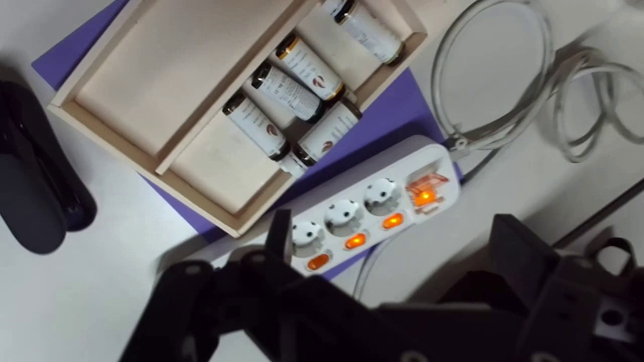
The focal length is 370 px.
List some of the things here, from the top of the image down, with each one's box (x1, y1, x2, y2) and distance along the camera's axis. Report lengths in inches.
1. small bottle: [322, 0, 405, 66]; 11.7 in
2. wooden box: [49, 0, 430, 237]; 12.0 in
3. white cable: [431, 0, 644, 163]; 14.8 in
4. purple sheet: [32, 0, 443, 278]; 14.3 in
5. small bottle: [275, 33, 356, 104]; 12.0 in
6. small bottle: [251, 62, 325, 124]; 11.8 in
7. black stapler: [0, 81, 97, 254]; 10.6 in
8. small bottle: [222, 93, 291, 161]; 12.0 in
9. small bottle: [293, 98, 362, 167]; 12.0 in
10. white power strip: [188, 135, 460, 275]; 13.8 in
11. white cable: [353, 235, 398, 301]; 16.4 in

